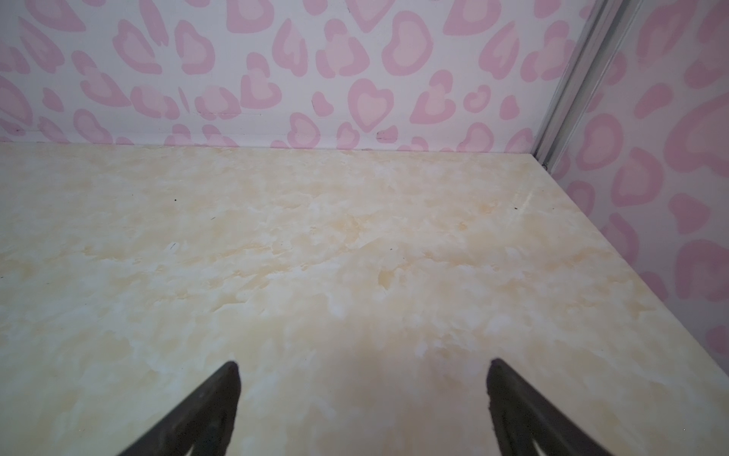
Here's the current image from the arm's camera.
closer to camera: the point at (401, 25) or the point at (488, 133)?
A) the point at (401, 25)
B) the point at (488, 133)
A
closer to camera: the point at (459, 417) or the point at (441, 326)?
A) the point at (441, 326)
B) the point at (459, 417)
B
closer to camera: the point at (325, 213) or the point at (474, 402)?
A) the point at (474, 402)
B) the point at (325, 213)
A
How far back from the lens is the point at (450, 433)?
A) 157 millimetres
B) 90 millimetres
A
